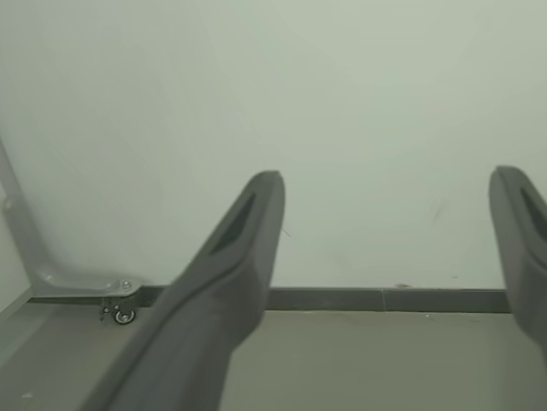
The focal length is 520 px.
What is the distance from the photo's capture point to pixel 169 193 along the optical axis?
935mm

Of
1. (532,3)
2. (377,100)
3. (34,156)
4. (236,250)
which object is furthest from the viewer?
(34,156)

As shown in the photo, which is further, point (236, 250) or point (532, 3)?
point (532, 3)

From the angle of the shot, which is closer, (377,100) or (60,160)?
(377,100)

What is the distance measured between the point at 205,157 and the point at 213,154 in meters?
0.015

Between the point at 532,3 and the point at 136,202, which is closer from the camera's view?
the point at 532,3

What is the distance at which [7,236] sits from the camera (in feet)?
3.314

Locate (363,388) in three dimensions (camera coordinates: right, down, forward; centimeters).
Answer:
(13.4, 27.3, 76.6)

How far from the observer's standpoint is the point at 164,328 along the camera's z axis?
80 millimetres

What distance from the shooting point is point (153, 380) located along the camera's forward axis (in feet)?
0.238

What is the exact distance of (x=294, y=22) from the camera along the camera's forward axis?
730mm

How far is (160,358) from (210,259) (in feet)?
0.069

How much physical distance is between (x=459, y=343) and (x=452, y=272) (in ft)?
0.371

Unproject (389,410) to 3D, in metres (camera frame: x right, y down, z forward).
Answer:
(0.164, 0.291, 0.720)

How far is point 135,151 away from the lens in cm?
91.9

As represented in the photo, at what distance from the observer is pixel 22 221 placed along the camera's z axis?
3.352 feet

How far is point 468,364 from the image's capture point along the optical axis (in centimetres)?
75.7

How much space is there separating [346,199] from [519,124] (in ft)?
0.934

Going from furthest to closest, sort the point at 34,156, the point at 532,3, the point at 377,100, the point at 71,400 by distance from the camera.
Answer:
the point at 34,156 → the point at 71,400 → the point at 377,100 → the point at 532,3

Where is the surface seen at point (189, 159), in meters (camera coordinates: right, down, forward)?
(-0.133, -0.075, 0.890)

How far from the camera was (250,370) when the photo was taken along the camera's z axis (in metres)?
0.852

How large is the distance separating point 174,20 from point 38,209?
1.558ft

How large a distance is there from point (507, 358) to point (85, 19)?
0.821 metres
